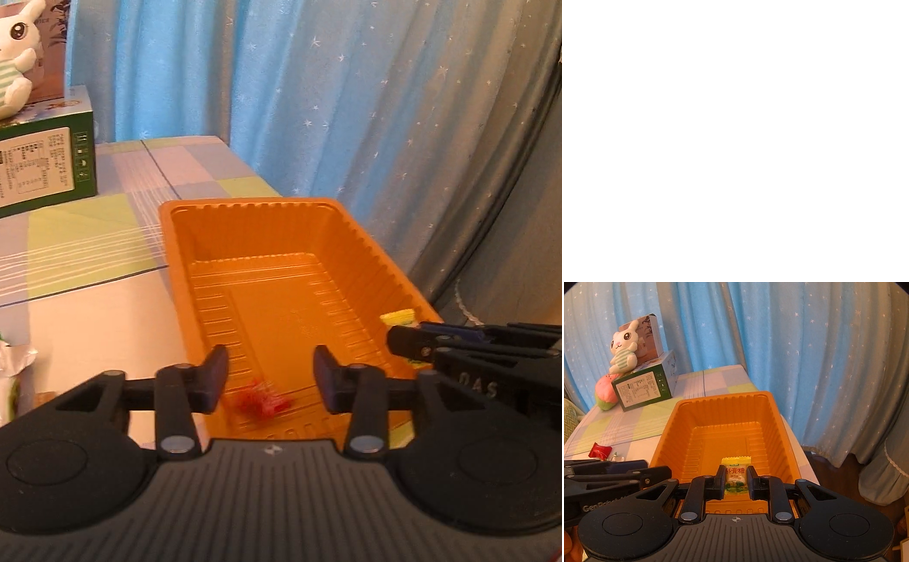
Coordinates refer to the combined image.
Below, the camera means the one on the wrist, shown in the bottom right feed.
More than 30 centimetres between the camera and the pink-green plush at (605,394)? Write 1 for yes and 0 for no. 1
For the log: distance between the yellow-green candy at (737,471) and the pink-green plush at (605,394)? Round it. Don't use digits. Sixty-two centimetres
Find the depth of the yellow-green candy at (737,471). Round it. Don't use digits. Thirteen centimetres
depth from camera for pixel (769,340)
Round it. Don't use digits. Sixty-seven centimetres
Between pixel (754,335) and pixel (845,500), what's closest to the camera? Pixel (845,500)
